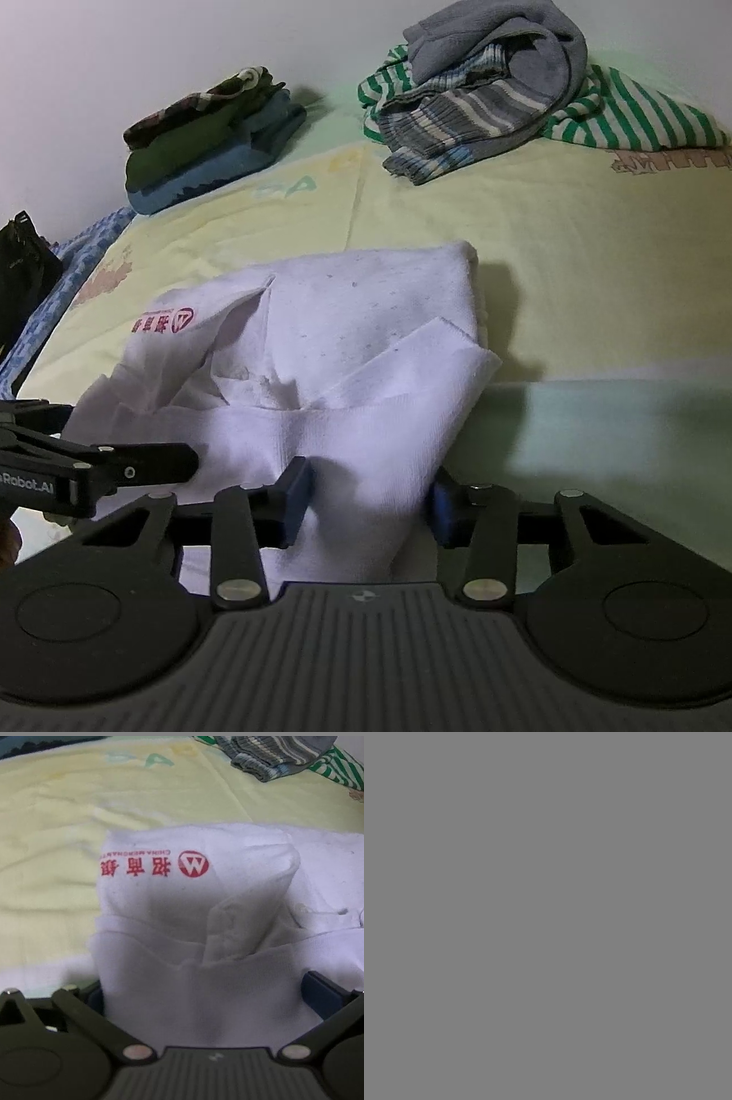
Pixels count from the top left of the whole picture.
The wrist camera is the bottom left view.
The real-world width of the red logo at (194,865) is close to 0.020 metres.
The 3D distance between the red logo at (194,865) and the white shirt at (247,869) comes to 0.033 metres.
